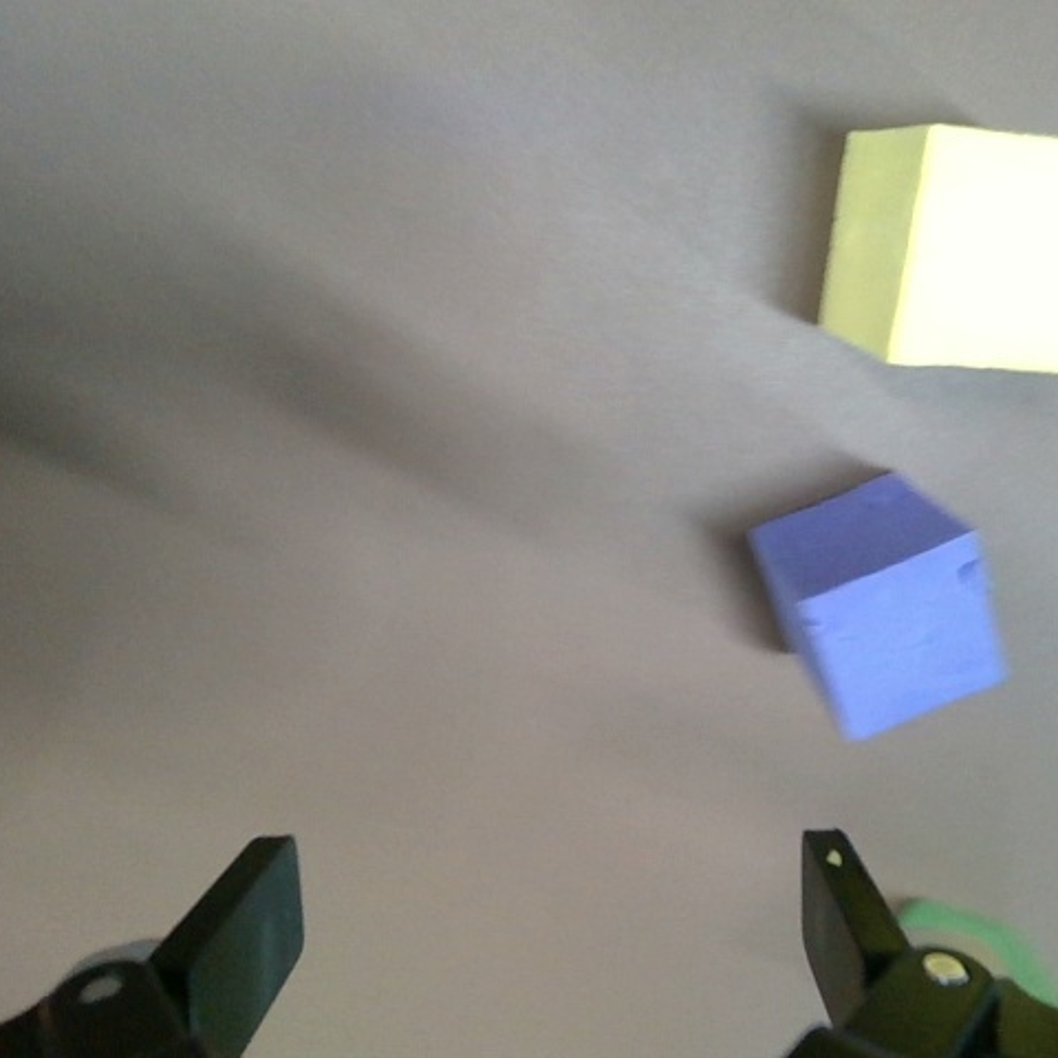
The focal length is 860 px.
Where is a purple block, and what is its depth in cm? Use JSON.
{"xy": [880, 598], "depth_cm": 27.6}
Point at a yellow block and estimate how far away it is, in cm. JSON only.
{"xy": [979, 245], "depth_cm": 23.6}
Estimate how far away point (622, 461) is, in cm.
30.9
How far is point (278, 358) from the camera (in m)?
0.28
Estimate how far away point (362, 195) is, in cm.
26.6
